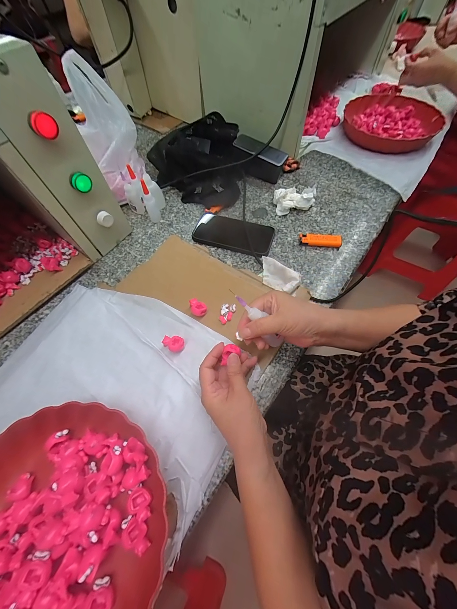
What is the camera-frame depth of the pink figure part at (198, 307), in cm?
38.0
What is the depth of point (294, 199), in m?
0.487
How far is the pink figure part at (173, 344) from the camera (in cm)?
34.7
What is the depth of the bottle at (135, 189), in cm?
50.1
